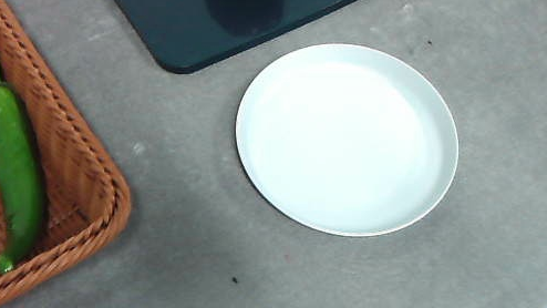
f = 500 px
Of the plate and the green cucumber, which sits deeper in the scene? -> The plate, I'd say.
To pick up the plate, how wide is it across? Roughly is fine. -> Maybe 19cm.
